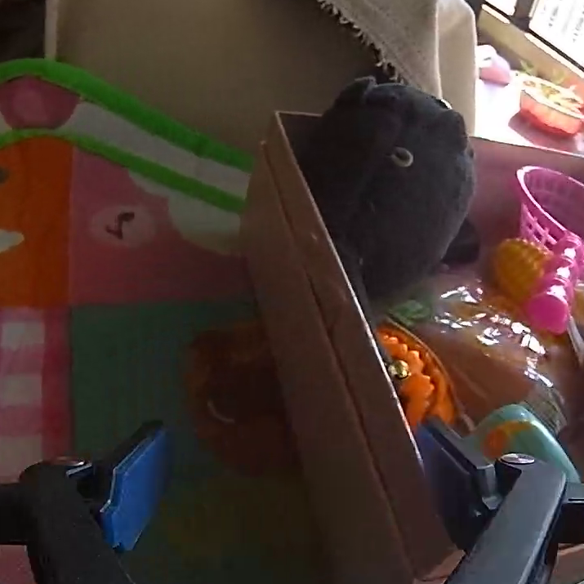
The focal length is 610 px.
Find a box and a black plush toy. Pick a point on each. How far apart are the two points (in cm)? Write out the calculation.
Box: at (388, 544), depth ≈ 13.6 cm
Black plush toy: at (388, 160), depth ≈ 20.6 cm
Gap across the image ≈ 10.6 cm
Depth gap = 20.6 − 13.6 = 7.0 cm
Distance = √(gap across the image² + depth gap²) = √(10.6² + 7.0²) = 12.7 cm
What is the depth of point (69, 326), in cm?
22.7
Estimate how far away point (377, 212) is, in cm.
20.9
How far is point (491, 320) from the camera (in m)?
0.227
